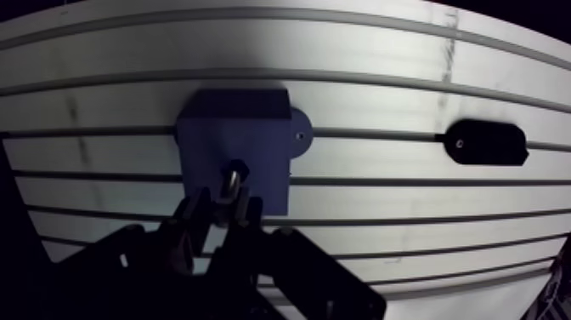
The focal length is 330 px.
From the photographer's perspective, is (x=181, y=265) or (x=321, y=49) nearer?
(x=181, y=265)

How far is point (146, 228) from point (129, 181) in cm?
5.9

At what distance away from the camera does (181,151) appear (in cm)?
20.9

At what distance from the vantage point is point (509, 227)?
35.0 cm

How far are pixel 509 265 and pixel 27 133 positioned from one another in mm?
660

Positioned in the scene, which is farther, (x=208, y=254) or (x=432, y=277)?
(x=432, y=277)

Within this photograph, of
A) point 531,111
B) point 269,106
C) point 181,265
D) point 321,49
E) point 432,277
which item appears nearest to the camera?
point 181,265

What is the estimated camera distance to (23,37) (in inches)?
8.88

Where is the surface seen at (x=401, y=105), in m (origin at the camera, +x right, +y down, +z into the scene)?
(0.105, -0.056, 0.269)

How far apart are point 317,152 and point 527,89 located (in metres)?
0.233

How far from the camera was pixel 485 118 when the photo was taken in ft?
0.902

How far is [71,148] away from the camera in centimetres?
28.1

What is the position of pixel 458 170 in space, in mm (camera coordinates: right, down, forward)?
(183, 2, 304)

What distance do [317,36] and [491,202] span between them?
0.277 metres

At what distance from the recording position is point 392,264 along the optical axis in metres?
0.367

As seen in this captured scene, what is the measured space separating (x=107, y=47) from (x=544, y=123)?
1.475ft

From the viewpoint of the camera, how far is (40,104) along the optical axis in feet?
0.838

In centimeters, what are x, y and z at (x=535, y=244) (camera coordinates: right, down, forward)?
(38.4, 11.5, 37.3)

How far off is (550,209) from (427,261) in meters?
0.205

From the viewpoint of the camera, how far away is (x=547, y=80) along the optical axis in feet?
0.827

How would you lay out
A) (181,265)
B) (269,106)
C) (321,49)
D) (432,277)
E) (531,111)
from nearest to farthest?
(181,265) → (269,106) → (321,49) → (531,111) → (432,277)

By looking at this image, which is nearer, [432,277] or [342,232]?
[342,232]

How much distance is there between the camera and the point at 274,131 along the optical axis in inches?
8.05
